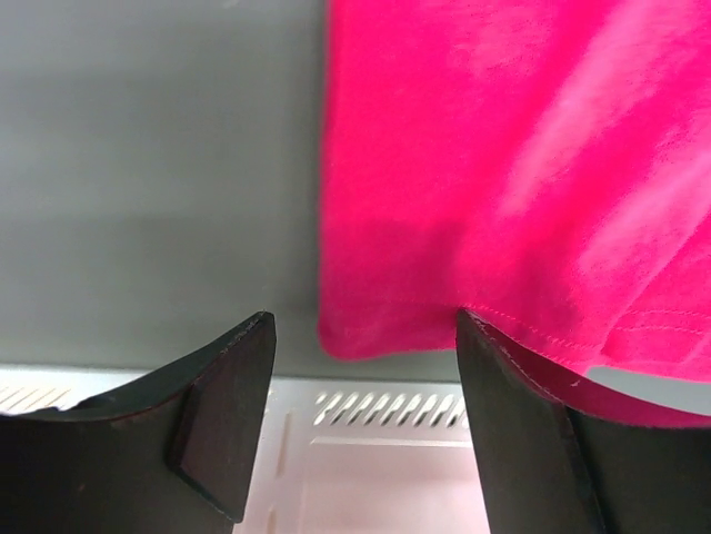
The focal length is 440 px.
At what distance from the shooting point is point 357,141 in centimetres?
10.6

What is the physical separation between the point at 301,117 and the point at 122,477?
0.273 feet

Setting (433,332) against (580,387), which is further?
(433,332)

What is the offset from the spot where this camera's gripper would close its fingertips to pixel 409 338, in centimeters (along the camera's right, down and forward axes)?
(1.6, 0.6, 0.3)

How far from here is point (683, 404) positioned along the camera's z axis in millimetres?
185

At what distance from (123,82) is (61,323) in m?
0.10

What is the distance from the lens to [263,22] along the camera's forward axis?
0.09 meters

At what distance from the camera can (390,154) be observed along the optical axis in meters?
0.11

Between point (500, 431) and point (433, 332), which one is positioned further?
point (433, 332)

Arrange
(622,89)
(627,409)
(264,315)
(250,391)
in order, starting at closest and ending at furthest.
(627,409) < (622,89) < (250,391) < (264,315)

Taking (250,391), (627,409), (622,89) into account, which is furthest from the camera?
(250,391)

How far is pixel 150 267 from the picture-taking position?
5.57 inches

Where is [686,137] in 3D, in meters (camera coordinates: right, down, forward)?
(0.077, -0.031, 0.102)

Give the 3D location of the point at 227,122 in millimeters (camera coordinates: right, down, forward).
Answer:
(-34, -36, 108)

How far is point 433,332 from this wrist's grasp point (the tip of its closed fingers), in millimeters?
25

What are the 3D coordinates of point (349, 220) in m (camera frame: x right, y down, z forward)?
(-0.003, -0.013, 0.121)

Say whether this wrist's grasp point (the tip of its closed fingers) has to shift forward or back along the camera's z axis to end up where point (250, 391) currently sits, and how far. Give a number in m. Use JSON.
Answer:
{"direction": "back", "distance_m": 0.030}

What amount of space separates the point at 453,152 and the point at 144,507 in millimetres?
97

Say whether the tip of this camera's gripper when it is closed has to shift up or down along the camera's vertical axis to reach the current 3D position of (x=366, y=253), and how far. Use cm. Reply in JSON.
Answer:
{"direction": "up", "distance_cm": 2.3}

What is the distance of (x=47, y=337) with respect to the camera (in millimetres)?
168

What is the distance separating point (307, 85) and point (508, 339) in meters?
0.08

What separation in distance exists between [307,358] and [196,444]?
8.8 cm

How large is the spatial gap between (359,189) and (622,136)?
2.59 inches

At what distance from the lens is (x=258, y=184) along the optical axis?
11.9 centimetres

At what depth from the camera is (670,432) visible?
1.73 inches

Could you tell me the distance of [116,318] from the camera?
0.522ft

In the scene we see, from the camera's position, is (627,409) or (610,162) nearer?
(627,409)
